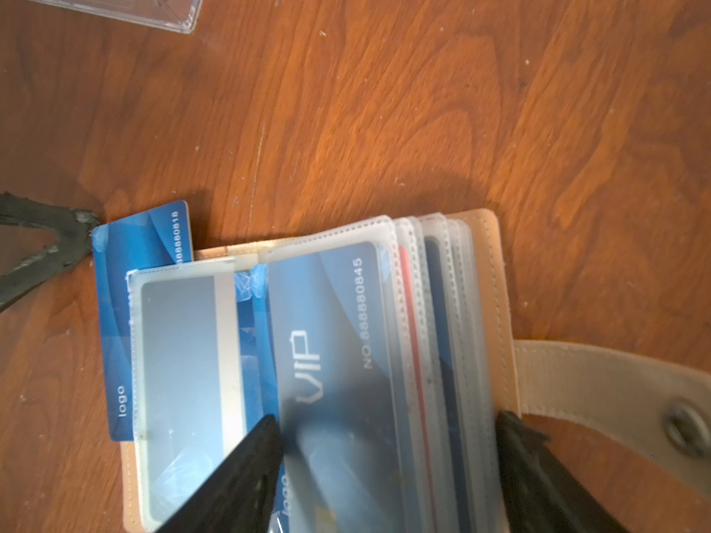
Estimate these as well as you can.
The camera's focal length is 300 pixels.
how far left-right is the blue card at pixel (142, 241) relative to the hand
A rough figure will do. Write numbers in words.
left by ten centimetres
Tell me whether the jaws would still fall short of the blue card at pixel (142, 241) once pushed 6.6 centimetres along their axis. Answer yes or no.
no
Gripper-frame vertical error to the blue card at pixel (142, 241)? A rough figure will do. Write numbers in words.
up by four centimetres
